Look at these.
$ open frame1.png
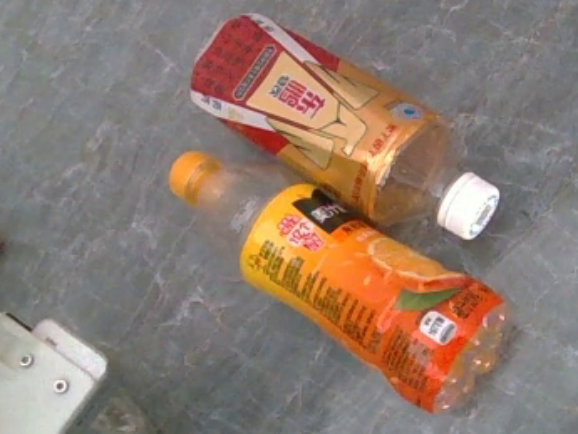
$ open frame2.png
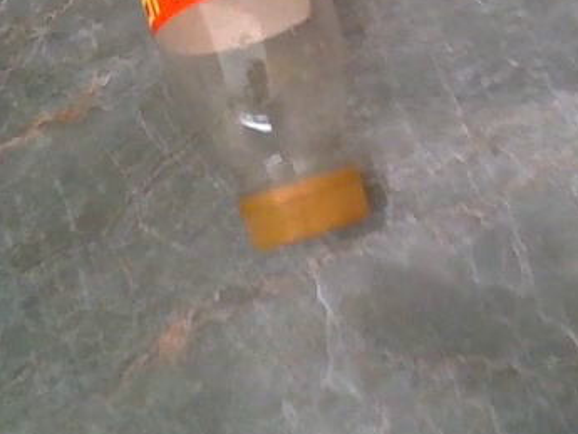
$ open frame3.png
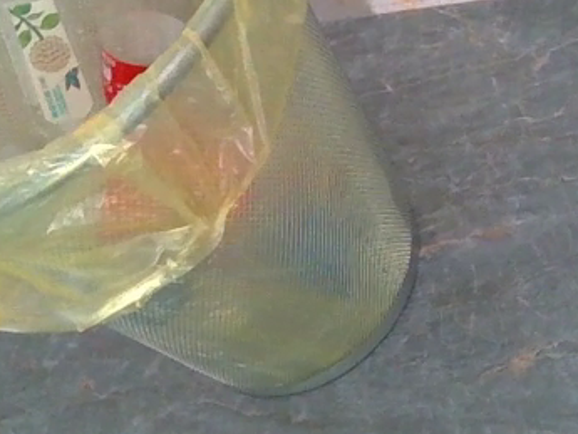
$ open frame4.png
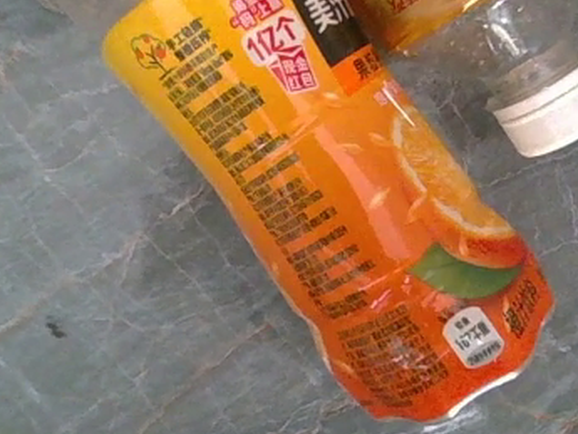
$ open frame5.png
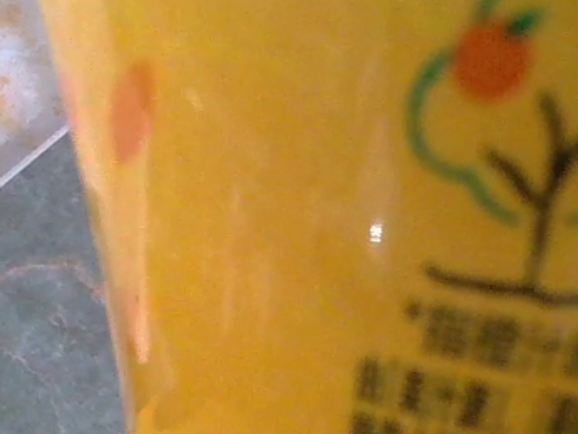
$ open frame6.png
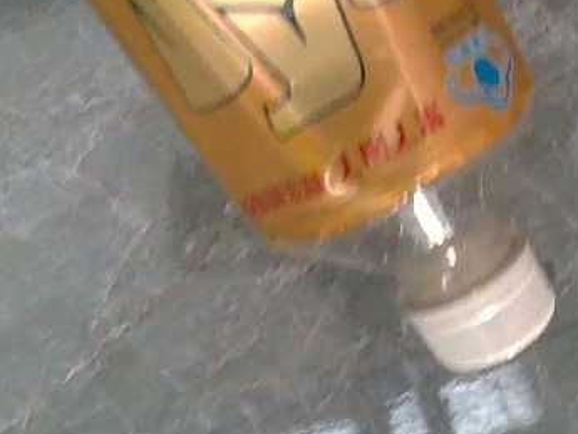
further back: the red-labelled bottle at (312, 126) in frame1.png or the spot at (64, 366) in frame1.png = The red-labelled bottle at (312, 126) in frame1.png
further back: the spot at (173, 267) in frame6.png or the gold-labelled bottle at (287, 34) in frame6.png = The spot at (173, 267) in frame6.png
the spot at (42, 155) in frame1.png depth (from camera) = 0.501 m
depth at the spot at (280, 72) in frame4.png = 0.149 m
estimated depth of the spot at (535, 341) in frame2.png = 0.208 m
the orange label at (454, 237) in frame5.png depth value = 0.043 m
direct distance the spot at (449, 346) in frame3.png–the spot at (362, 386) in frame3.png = 0.067 m
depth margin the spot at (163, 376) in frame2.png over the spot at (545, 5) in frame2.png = 0.043 m
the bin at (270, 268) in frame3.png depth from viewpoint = 0.351 m
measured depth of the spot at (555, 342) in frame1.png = 0.314 m
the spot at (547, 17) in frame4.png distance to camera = 0.160 m
